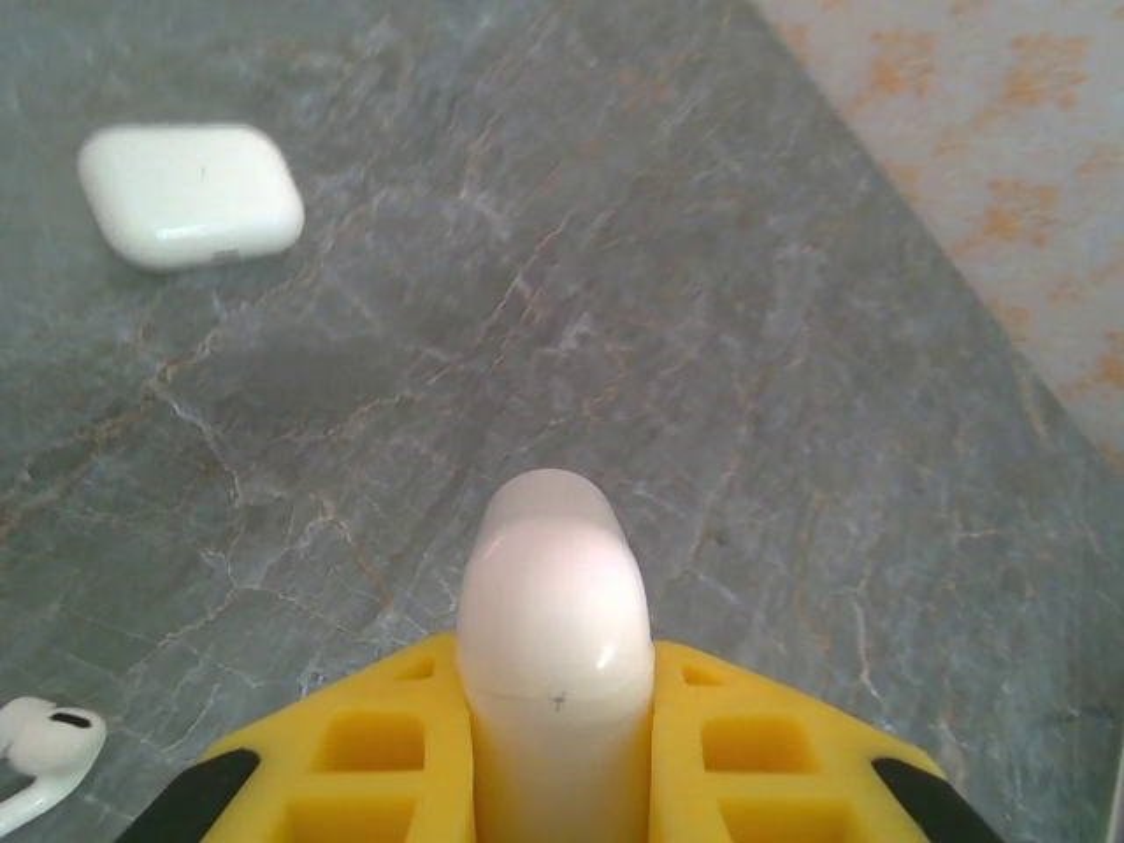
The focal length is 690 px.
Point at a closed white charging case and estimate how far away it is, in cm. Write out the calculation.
Position in the image: (194, 194)
Edges: (191, 125), (191, 266)
Apparent size = 266 - 125 = 141 px
Physical size ≈ 4.5 cm
Depth = focal length × physical size / apparent size = 690 × 4.5 / 141 = 22.0 cm
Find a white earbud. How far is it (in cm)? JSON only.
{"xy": [39, 738], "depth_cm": 14.7}
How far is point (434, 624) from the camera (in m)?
0.211
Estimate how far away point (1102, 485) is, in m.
0.477
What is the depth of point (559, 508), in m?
0.084
